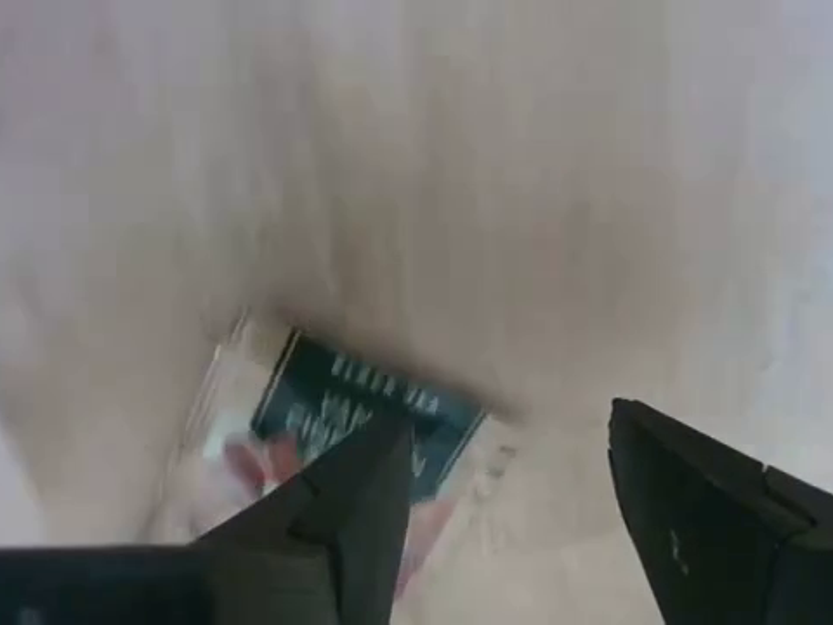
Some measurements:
Across and up/down, how far is the tea sachet at (337, 408) from where the TCP is pointing?
A: left 3.3 centimeters, up 0.1 centimeters B: right 3.3 centimeters, up 0.1 centimeters
Answer: A
depth from camera for the tea sachet at (337, 408)
A: 15.7 centimeters B: 11.1 centimeters
Answer: B
